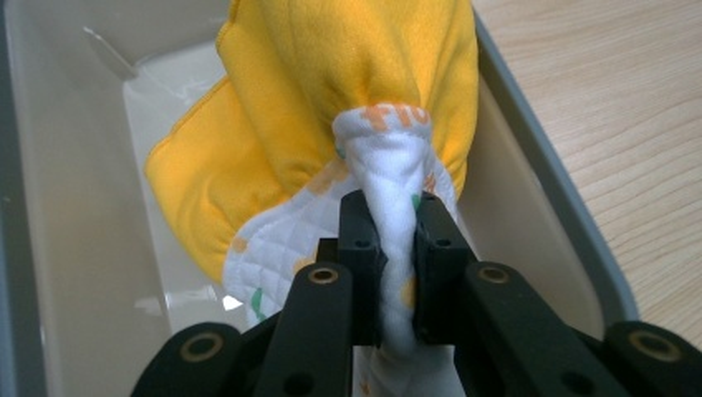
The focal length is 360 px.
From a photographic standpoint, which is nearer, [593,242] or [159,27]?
[593,242]

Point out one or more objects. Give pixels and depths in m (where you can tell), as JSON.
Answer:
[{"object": "cloth", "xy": [348, 100]}, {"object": "bin", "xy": [67, 205], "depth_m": 0.153}]

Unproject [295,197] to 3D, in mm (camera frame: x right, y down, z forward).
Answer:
(-20, 0, 131)

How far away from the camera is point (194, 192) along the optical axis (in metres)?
0.167

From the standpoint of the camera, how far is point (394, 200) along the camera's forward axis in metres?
0.081

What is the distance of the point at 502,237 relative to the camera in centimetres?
17.2

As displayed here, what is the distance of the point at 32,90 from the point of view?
0.157m

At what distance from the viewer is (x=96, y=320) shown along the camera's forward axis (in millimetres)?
146

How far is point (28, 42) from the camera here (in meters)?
0.165

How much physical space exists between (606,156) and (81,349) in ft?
0.952

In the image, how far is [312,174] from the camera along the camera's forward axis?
125 mm

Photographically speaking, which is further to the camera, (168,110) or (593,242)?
(168,110)

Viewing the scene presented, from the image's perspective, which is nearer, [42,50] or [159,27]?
[42,50]

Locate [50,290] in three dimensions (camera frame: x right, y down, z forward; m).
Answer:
(-0.109, 0.033, 0.129)

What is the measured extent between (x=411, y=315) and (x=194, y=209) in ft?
0.395

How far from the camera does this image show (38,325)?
12.1 cm

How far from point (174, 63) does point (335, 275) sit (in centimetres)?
23.1

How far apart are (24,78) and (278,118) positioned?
12.1cm
